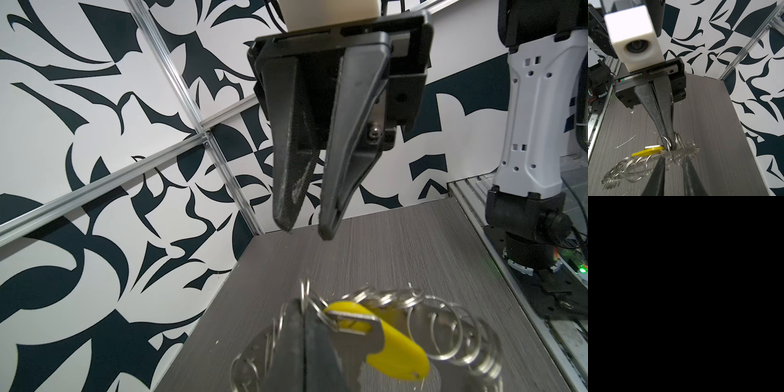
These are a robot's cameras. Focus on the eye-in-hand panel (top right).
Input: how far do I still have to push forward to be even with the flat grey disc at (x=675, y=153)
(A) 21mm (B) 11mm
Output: (A) 21mm
